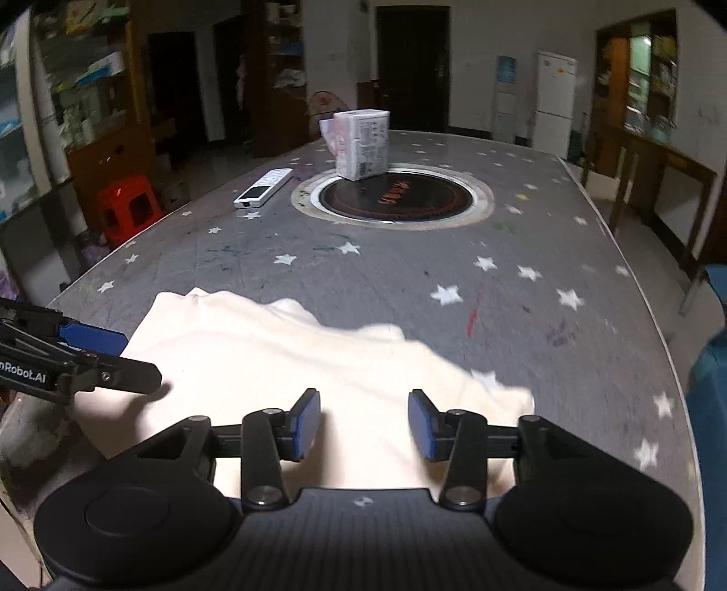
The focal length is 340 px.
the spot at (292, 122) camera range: 348.5 cm
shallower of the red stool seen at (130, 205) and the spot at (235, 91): The red stool seen at (130, 205)
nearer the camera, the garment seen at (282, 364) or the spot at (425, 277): The garment seen at (282, 364)
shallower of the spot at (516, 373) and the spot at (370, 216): The spot at (516, 373)
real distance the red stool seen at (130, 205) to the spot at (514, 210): 201.6 cm
